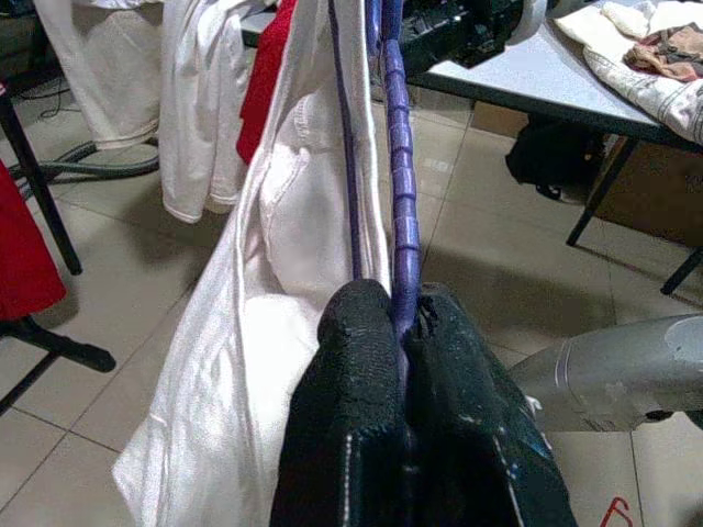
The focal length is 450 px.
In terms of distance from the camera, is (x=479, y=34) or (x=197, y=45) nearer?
(x=479, y=34)

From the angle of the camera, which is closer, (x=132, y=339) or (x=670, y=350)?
(x=670, y=350)

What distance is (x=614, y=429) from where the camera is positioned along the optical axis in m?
0.45

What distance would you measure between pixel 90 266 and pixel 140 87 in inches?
27.17

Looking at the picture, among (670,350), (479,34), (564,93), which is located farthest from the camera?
(564,93)

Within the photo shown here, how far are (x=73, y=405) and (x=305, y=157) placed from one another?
0.95 m

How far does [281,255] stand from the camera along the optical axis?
0.18 metres

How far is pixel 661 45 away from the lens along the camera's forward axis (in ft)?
1.76

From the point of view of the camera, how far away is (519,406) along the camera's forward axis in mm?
64

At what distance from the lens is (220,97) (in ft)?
1.92

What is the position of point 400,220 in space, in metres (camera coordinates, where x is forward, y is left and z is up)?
(0.089, -0.009, 0.009)

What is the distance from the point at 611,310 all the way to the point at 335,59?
128.6 cm

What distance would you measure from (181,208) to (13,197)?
28.8 centimetres

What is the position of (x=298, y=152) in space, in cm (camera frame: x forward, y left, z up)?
(18.7, 2.4, 4.7)

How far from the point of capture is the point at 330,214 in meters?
0.17

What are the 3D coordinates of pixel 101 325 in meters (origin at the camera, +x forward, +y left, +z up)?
(1.008, 0.578, -0.141)

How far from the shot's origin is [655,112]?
481 mm

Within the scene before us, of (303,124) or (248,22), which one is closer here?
(303,124)

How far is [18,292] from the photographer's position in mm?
824

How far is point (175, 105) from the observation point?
0.58 meters

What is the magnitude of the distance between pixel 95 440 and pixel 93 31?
0.72m

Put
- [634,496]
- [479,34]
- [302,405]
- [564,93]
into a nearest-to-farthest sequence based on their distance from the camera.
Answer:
[302,405], [479,34], [564,93], [634,496]

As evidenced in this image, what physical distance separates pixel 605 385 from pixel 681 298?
1.12 meters
